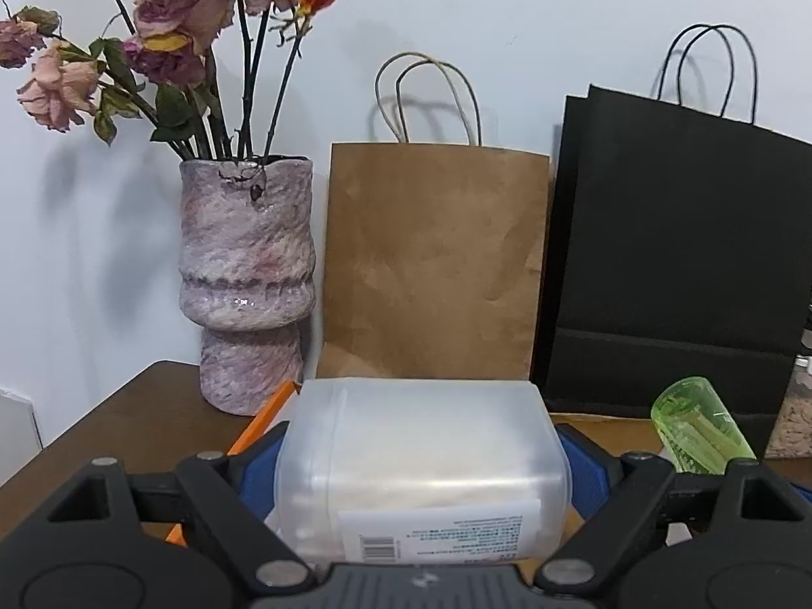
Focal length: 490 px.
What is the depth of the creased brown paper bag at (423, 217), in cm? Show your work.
Real size ~ 20.4 cm
Edge pixels: (328, 212), (544, 225)
Size in pixels = sqrt((544 - 328)**2 + (225 - 212)**2) = 216 px
Distance = focal length * real size / size in pixels = 490 * 20.4 / 216 = 46.3 cm
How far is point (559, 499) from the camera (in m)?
0.111
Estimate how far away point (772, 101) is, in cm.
41.1
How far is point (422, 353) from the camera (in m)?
0.448
